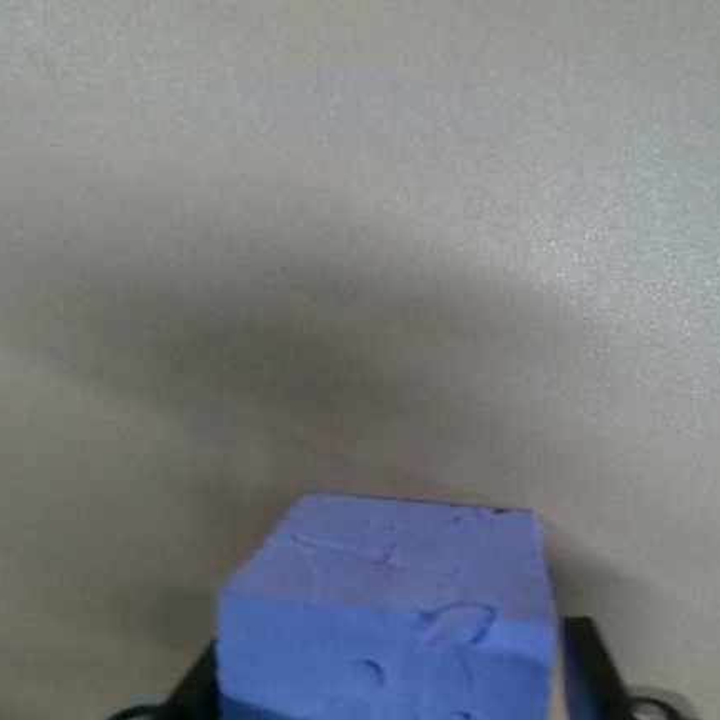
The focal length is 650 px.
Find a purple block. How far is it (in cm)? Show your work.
Pixel: (389, 625)
Endpoints: (217, 647), (554, 647)
Span in the image = 554 − 217 = 337 px
Real span ≈ 6.1 cm
Distance = focal length × real span / span in the image = 650 × 6.1 / 337 = 11.8 cm
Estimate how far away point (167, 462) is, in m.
0.170
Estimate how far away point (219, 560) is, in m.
0.174
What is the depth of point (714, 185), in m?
0.152
